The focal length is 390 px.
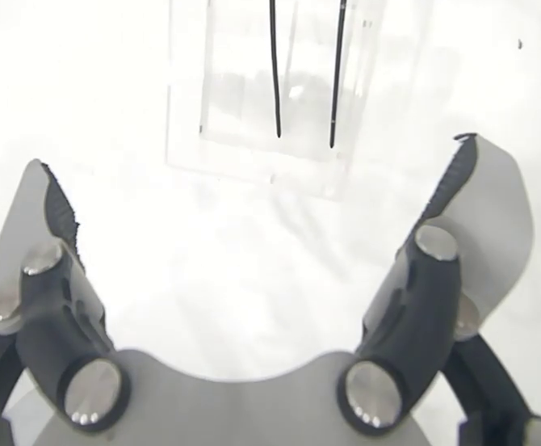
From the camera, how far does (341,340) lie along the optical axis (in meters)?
0.271

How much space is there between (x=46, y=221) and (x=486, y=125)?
0.646ft

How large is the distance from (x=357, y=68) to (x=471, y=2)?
0.188 feet

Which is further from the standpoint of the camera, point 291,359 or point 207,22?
point 291,359

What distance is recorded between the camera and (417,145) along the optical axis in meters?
0.195

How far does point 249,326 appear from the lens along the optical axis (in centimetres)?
28.3

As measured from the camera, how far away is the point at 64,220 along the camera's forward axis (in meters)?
0.095

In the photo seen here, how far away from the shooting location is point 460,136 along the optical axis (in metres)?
0.187

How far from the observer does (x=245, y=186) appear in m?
0.227

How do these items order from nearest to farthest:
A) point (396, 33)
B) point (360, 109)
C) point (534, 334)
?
point (396, 33), point (360, 109), point (534, 334)

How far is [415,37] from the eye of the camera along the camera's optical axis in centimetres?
16.8

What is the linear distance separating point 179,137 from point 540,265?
215mm

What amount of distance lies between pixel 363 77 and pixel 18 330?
176mm

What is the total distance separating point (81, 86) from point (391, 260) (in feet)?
0.734

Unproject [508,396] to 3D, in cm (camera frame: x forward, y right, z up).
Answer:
(8.7, 4.9, -3.3)

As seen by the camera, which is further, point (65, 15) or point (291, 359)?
point (291, 359)

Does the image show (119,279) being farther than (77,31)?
Yes

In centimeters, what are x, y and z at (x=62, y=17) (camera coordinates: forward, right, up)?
(19.3, -12.8, 12.7)

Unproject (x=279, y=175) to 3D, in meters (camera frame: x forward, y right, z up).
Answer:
(0.219, 0.007, 0.032)

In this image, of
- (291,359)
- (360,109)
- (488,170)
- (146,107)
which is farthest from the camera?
(291,359)

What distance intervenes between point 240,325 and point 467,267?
0.223 meters

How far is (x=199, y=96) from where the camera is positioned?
0.203 metres

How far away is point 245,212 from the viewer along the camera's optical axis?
236mm
